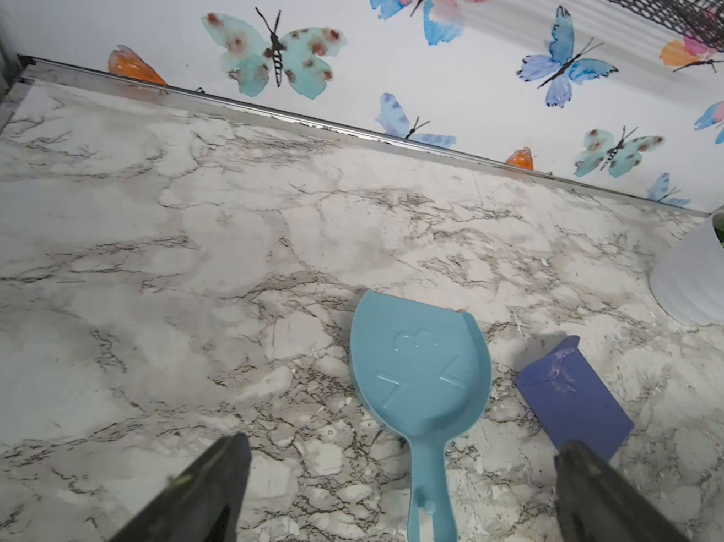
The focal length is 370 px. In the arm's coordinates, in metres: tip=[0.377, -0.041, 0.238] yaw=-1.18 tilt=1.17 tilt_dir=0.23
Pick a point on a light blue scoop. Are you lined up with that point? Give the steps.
Light blue scoop: at (419, 374)
Where the gripper would land, going straight down: (287, 516)
Error right in the image: about 0.101 m
Error up in the image: about 0.103 m
Image right, in the arm's axes = (cos(yaw), sin(yaw)) = (cos(-1.18), sin(-1.18)) = (0.381, -0.925)
Image up, in the arm's axes = (-sin(yaw), cos(yaw)) = (0.925, 0.381)
Move = error right * image right + error up * image up = 0.101 * (0.381, -0.925) + 0.103 * (0.925, 0.381) = (0.134, -0.054) m
Goal = tip + move = (0.377, -0.041) + (0.134, -0.054) = (0.511, -0.095) m
Length of the move = sqrt(0.134^2 + (-0.054)^2) = 0.144 m
Lined up (within 0.02 m)? 0.144 >= 0.02, so no
